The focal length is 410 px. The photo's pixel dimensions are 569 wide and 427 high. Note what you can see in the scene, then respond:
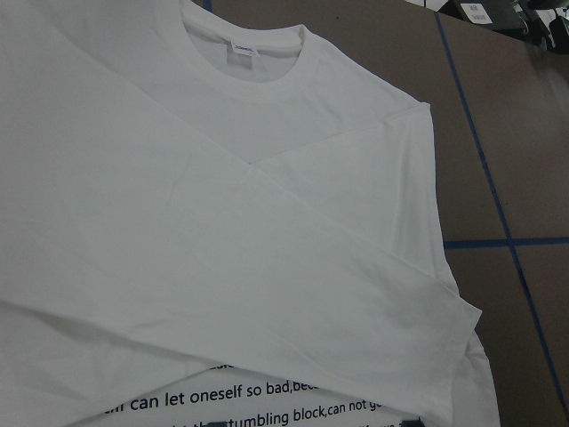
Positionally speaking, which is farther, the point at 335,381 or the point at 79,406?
the point at 335,381

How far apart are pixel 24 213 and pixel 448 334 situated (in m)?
0.416

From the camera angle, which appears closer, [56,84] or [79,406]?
[79,406]

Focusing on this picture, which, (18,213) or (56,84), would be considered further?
(56,84)

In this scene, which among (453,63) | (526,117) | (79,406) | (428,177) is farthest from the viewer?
(526,117)

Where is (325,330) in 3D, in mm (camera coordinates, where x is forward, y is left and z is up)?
(382, -38, -106)

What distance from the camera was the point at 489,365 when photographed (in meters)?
0.460

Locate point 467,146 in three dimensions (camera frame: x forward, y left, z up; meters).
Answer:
(0.592, -0.261, 0.100)

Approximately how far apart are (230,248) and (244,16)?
0.283 meters

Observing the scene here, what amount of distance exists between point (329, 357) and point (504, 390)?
0.232 meters

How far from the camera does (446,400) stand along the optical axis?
41.6cm

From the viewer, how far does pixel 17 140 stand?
320 mm

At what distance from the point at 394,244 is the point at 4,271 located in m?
0.356

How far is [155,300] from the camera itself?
0.324m

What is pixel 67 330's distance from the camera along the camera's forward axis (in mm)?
290

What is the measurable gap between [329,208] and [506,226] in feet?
0.954

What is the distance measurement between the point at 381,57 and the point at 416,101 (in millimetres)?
78

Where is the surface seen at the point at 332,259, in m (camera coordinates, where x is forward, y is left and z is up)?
(0.413, -0.048, -0.043)

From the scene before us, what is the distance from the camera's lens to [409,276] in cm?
44.5

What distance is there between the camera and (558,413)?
48.7 cm

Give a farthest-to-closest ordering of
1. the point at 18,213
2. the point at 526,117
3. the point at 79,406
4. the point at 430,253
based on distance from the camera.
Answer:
the point at 526,117 > the point at 430,253 > the point at 18,213 > the point at 79,406

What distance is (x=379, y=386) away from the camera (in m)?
0.386

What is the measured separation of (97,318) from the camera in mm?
301
